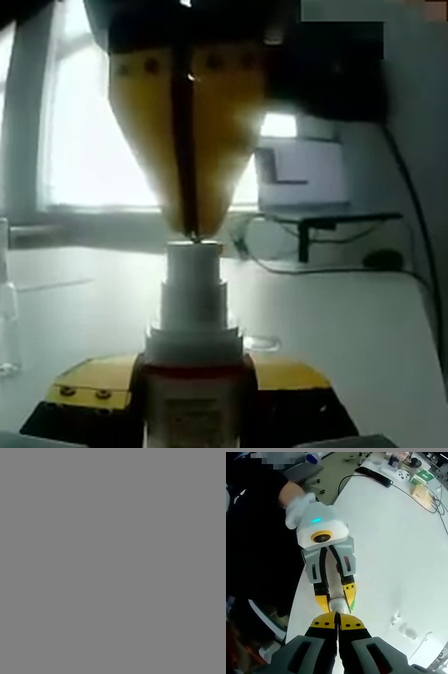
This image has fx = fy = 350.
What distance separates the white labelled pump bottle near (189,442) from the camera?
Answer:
Roughly 9.4 centimetres from the viewpoint.
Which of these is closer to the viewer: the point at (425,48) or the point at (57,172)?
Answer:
Pretty sure it's the point at (425,48).
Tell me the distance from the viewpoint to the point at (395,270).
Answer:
Looks like 73.3 centimetres.
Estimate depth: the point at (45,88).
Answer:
Somewhere near 218.7 centimetres.
